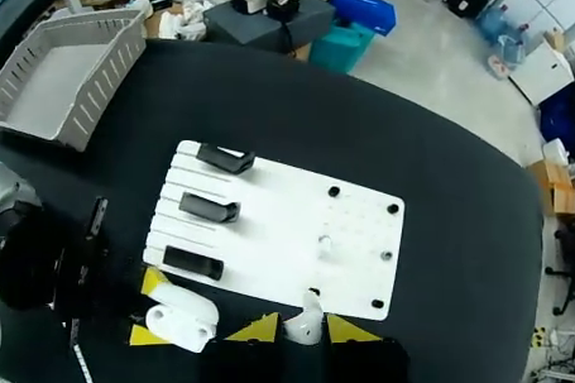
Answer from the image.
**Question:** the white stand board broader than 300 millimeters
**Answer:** No.

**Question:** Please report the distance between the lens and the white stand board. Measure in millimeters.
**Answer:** 301 millimeters.

